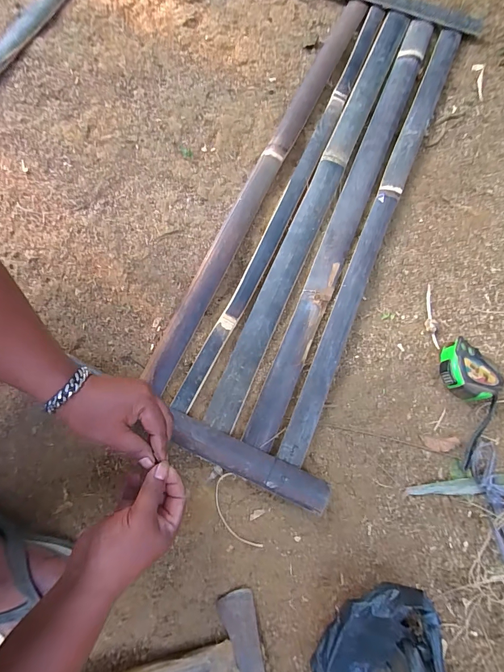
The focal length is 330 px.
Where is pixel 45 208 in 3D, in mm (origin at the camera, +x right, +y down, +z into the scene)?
(-339, -211, 542)

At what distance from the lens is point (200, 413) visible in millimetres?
477

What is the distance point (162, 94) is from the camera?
23.77 inches

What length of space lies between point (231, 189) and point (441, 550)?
0.610m

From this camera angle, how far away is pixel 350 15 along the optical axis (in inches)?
24.92

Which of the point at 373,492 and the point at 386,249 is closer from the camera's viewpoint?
the point at 373,492

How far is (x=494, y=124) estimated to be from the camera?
1.908 ft

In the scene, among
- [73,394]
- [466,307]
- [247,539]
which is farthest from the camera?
[466,307]

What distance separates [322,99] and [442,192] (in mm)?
272

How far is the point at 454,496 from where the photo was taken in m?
0.446

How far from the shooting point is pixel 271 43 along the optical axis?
634 millimetres

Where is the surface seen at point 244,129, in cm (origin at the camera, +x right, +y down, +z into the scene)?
(-1.3, -36.9, 58.9)

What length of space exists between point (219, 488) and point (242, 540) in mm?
71

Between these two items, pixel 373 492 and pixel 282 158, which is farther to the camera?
pixel 282 158

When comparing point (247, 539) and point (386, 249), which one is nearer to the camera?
point (247, 539)

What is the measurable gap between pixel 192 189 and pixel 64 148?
237mm

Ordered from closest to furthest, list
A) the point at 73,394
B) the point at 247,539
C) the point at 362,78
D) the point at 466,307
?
the point at 73,394
the point at 247,539
the point at 466,307
the point at 362,78

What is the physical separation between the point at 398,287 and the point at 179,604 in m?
0.539

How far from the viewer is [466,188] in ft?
1.831

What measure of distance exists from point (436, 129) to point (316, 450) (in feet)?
1.920

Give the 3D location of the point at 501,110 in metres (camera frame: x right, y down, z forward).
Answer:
(0.445, -0.403, 0.589)

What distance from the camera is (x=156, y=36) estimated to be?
64.3 cm

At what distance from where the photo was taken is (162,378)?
473 millimetres
